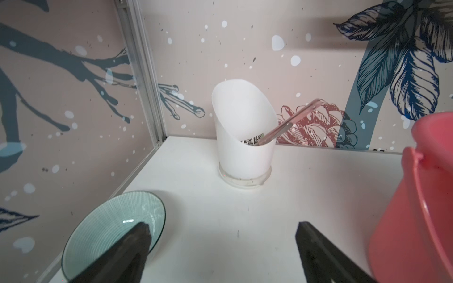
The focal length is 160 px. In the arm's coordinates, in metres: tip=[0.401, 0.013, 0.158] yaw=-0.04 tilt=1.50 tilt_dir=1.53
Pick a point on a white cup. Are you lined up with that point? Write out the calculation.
White cup: pixel (244, 146)
Spot straight below the gripper: below the picture
Gap right in the picture: about 0.034 m
Gap up in the picture: about 0.162 m
Picture right, in the arm's axes = (cos(yaw), sin(yaw)) = (cos(-0.04), sin(-0.04)) = (0.999, -0.040)
Picture up, in the arm's axes = (-sin(yaw), cos(yaw)) = (0.040, 0.999)
Move = gap right * picture right + gap up * picture up = 0.034 * (0.999, -0.040) + 0.162 * (0.040, 0.999) = (0.040, 0.160) m
New position = tip + move = (0.401, 0.013) + (0.040, 0.160) = (0.441, 0.173) m
Length of the move = sqrt(0.040^2 + 0.160^2) = 0.165 m
Lined up (within 0.02 m)? 0.165 >= 0.02, so no
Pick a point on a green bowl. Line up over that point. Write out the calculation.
Green bowl: pixel (105, 221)
Spot straight below the gripper: below the picture
Gap right in the picture: about -0.172 m
Gap up in the picture: about 0.084 m
Picture right, in the arm's axes = (cos(yaw), sin(yaw)) = (cos(-0.04), sin(-0.04)) = (0.999, -0.040)
Picture up, in the arm's axes = (-sin(yaw), cos(yaw)) = (0.040, 0.999)
Move = gap right * picture right + gap up * picture up = -0.172 * (0.999, -0.040) + 0.084 * (0.040, 0.999) = (-0.168, 0.091) m
New position = tip + move = (0.401, 0.013) + (-0.168, 0.091) = (0.233, 0.104) m
Length of the move = sqrt((-0.168)^2 + 0.091^2) = 0.191 m
Already lined up (within 0.02 m)? 0.191 >= 0.02, so no
